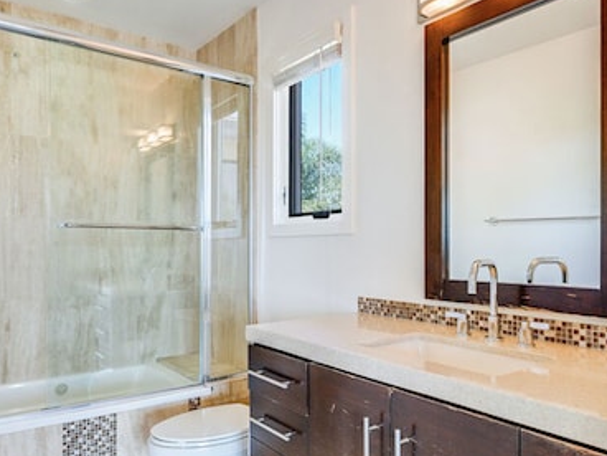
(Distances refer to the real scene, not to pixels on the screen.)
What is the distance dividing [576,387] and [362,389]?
53cm

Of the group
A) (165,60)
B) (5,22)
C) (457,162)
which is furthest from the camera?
(165,60)

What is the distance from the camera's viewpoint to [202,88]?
2.82 m

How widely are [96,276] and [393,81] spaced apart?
202 cm

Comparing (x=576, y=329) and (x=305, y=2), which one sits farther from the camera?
(x=305, y=2)

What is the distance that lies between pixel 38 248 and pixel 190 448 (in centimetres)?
161

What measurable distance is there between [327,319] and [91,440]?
1.33 meters

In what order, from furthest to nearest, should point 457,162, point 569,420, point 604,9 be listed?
1. point 457,162
2. point 604,9
3. point 569,420

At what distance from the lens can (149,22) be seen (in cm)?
304

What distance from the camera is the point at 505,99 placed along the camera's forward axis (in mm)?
1619

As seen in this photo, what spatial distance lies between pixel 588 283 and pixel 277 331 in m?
0.99

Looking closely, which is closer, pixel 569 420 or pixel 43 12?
pixel 569 420

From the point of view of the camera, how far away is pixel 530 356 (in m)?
1.31

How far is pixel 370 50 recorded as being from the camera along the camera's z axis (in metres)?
2.08

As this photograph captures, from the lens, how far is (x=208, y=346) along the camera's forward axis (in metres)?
2.77

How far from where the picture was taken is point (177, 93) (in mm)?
2881

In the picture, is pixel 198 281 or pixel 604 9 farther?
pixel 198 281

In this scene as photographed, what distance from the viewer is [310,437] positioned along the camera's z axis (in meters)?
1.48

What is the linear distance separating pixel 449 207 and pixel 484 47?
56cm

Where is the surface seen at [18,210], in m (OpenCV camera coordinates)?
(-1.62, -0.09, 2.78)

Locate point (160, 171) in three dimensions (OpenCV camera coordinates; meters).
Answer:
(-0.88, -0.35, 3.02)

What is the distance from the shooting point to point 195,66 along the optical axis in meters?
2.71

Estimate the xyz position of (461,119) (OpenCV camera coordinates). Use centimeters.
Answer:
(56, -38, 173)
